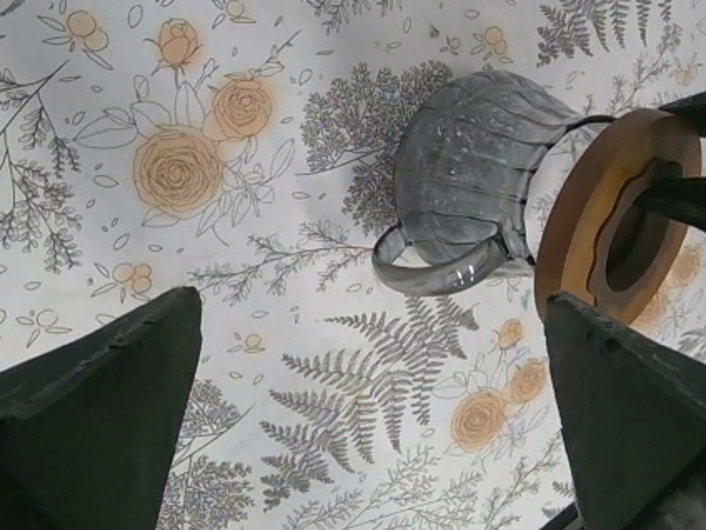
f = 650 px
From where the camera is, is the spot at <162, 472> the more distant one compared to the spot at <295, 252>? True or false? false
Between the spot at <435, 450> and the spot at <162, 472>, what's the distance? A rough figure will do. 29 cm
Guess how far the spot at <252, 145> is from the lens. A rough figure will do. 30 cm
